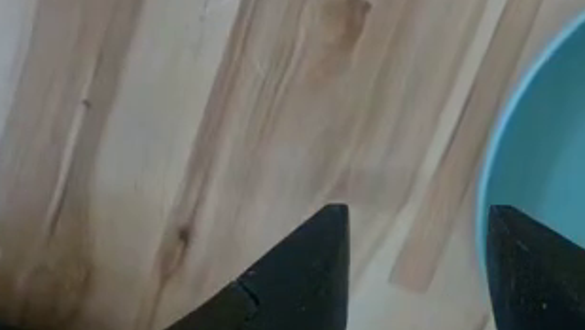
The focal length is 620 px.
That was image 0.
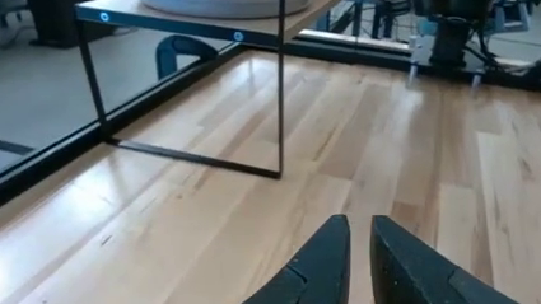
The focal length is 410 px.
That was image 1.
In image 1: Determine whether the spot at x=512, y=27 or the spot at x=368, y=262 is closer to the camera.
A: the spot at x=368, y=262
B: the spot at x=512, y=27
A

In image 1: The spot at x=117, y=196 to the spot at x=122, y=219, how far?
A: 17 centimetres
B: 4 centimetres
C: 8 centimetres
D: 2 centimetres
B

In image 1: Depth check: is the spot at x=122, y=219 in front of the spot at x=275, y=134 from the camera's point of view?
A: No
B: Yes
B

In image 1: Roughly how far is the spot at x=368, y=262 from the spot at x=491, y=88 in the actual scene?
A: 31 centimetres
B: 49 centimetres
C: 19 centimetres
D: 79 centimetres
B

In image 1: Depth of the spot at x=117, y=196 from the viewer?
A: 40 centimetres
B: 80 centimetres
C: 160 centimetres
A

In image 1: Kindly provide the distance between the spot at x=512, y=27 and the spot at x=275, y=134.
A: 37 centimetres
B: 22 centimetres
A

